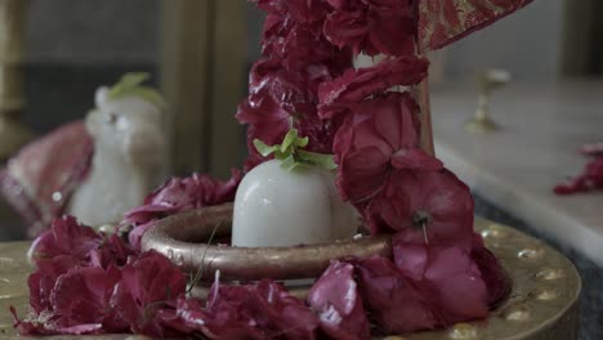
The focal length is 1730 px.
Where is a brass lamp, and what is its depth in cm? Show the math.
Pixel: (483, 101)
Edge pixels: (477, 133), (495, 70)
Span in the image = √((495 − 477)² + (133 − 70)²) = 66 px
True span ≈ 8.6 cm
Distance from the camera = focal length × true span / span in the image = 1730 × 8.6 / 66 = 225.4 cm
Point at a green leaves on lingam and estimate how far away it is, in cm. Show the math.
Pixel: (295, 153)
Edge pixels: (254, 142), (336, 165)
Span in the image = √((336 − 254)² + (165 − 142)²) = 85 px
True span ≈ 6.1 cm
Distance from the camera = focal length × true span / span in the image = 1730 × 6.1 / 85 = 124.2 cm
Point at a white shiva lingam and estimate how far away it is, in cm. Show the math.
Pixel: (290, 200)
Edge pixels: (235, 206), (338, 195)
Span in the image = √((338 − 235)² + (206 − 195)²) = 104 px
True span ≈ 7.3 cm
Distance from the camera = focal length × true span / span in the image = 1730 × 7.3 / 104 = 121.4 cm
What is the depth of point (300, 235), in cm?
121.7
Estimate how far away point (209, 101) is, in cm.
305.5
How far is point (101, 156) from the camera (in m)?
2.520
